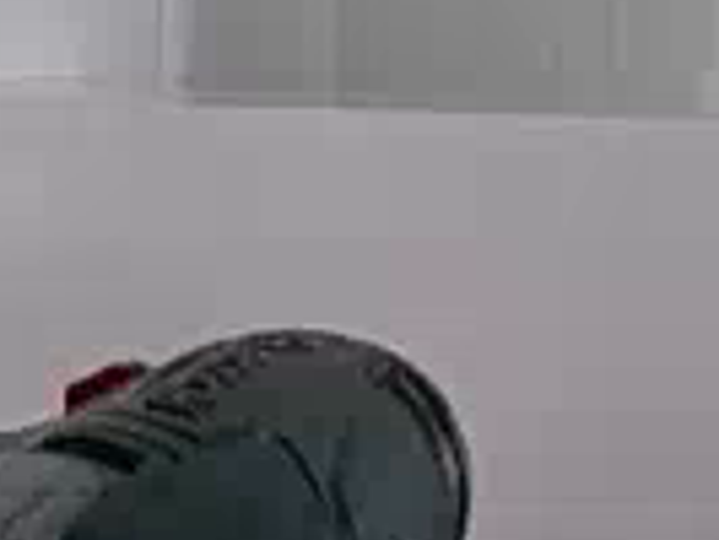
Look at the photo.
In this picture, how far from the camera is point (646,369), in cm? approximately 29.7 cm
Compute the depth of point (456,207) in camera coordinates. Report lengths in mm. approximately 292 mm
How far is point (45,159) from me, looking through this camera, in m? approximately 0.292 m
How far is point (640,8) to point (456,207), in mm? approximately 597 mm
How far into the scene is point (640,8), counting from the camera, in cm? approximately 83.9 cm
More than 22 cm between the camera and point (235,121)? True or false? true
